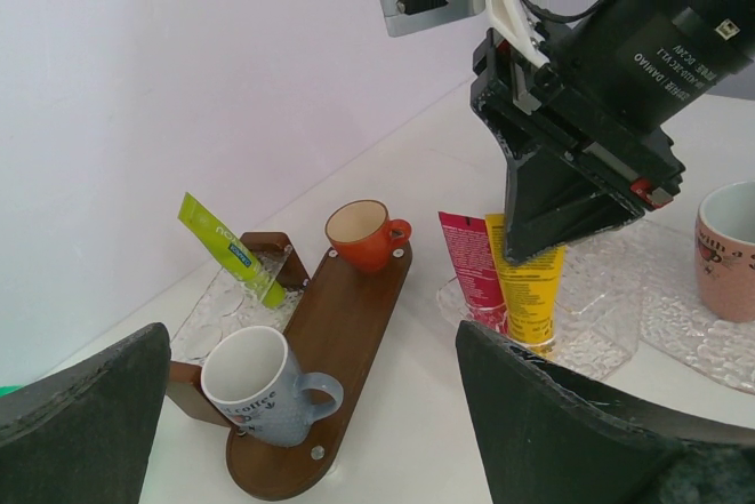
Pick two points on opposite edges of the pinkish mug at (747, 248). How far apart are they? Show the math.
Actual size ≈ 10.0 cm
Edges: (747, 182), (747, 321)
Size in the image = 321 - 182 = 139 px
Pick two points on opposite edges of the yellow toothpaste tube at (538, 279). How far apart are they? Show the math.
Actual size ≈ 3.6 cm
Edges: (501, 287), (561, 275)
Size in the image = √((561 - 501)² + (287 - 275)²) = 61 px
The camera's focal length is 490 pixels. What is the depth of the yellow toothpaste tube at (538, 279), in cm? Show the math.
Depth = focal length · actual size / size in the image = 490 · 3.6 / 61 = 28.9 cm
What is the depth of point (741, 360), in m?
0.344
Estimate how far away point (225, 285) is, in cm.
51.1
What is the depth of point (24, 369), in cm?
61.1
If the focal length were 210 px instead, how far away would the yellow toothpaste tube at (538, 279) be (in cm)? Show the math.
Depth = focal length · actual size / size in the image = 210 · 3.6 / 61 = 12.4 cm
